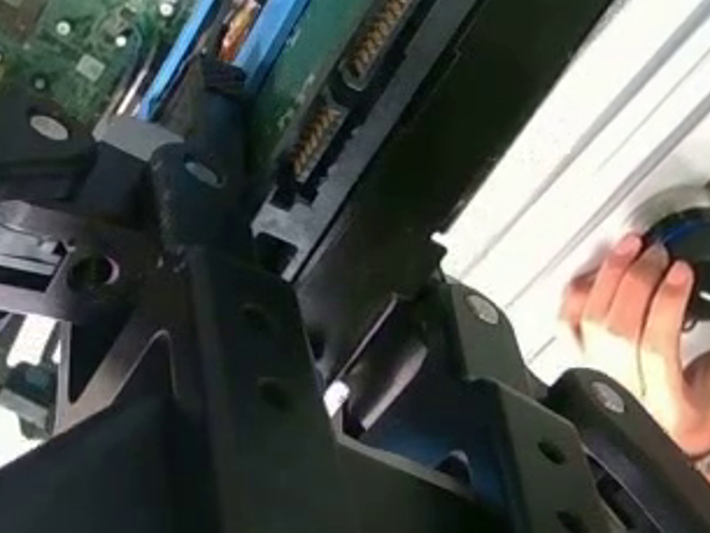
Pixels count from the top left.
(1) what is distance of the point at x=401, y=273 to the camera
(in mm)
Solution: 132mm
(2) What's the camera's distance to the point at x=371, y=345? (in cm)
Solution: 13.5cm
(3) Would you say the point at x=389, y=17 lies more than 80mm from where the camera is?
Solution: Yes
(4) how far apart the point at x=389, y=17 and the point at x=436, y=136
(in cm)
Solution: 1.7cm
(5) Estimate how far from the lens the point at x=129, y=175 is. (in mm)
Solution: 116mm
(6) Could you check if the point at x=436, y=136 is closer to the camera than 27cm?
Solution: Yes
